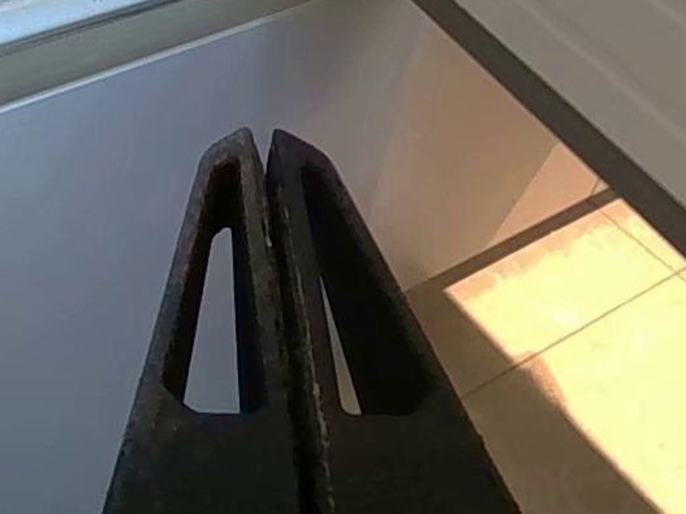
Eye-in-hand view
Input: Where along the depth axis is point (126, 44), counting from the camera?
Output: 23.9 in
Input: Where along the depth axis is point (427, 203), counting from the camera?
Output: 42.2 in
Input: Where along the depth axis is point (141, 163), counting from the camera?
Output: 26.6 in
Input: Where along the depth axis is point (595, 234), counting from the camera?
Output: 67.3 in
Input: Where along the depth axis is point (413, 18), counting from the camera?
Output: 30.3 in
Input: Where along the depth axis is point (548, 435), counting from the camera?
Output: 55.8 in
